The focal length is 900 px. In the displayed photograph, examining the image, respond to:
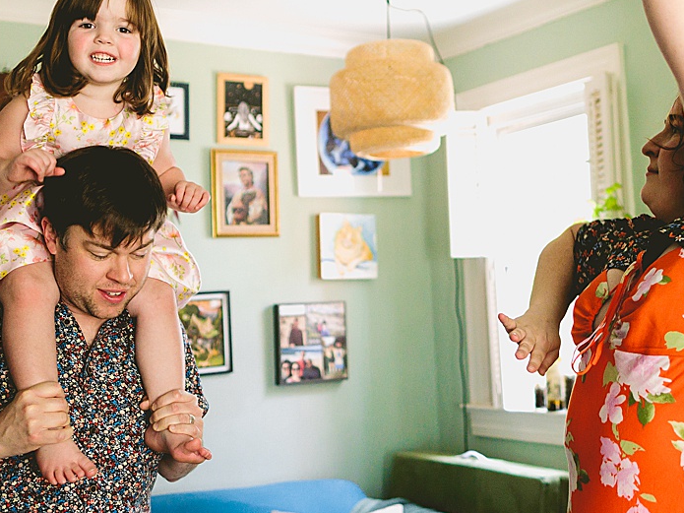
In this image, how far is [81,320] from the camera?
1604 mm

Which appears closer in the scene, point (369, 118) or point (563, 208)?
point (369, 118)

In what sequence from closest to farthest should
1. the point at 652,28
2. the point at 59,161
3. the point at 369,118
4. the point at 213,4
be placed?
the point at 652,28 → the point at 59,161 → the point at 369,118 → the point at 213,4

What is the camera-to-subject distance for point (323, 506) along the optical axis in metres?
4.19

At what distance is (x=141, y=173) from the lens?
1.53 m

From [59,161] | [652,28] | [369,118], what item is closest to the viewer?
[652,28]

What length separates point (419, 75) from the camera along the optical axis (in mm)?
3358

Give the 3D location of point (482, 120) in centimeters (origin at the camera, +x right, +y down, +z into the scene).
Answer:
(73, -71, 467)

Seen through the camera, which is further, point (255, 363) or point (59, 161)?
point (255, 363)

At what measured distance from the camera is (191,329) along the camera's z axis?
4251mm

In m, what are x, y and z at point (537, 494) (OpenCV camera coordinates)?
(0.77, 0.94, 3.65)

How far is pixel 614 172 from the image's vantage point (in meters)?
3.90

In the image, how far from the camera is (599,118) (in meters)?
3.94

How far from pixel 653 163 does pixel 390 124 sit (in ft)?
6.74

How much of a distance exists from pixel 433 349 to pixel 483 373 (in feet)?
1.31

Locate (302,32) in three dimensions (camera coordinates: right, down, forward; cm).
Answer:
(-21, -117, 465)

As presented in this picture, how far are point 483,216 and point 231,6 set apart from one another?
1.63 m

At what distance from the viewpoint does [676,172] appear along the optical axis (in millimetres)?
1333

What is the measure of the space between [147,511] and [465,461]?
9.01 feet

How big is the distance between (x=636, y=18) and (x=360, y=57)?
1276mm

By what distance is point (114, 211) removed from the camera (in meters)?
1.48

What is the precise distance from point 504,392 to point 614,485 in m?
3.40

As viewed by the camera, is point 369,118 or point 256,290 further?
point 256,290
